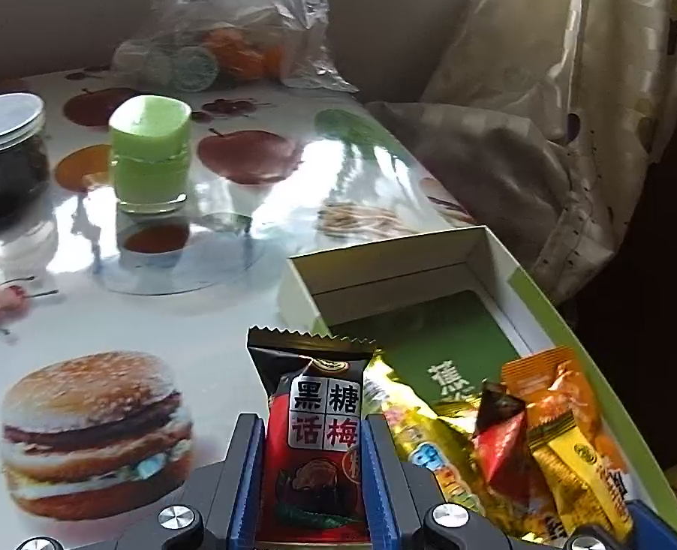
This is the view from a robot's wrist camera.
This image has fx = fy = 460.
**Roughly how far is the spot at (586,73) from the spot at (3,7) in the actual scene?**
702 mm.

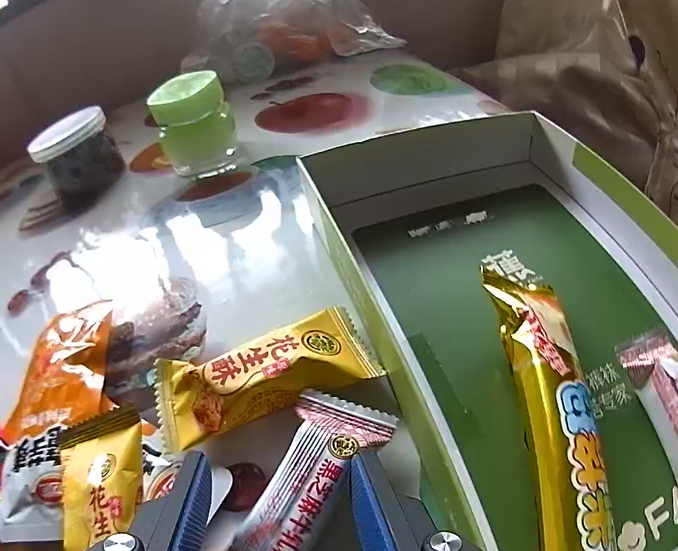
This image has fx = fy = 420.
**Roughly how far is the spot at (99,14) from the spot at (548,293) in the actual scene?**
580 mm.

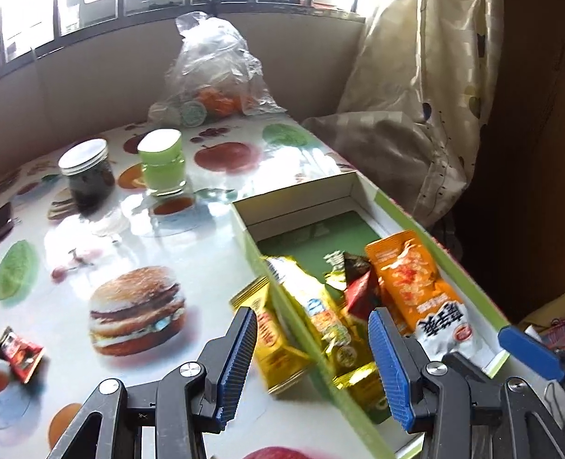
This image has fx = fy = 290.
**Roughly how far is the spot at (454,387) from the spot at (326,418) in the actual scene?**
131 mm.

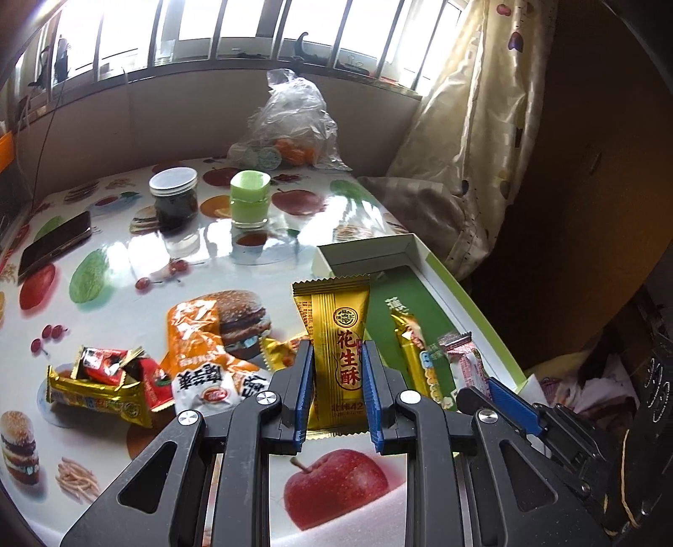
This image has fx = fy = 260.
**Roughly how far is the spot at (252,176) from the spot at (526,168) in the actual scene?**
660 mm.

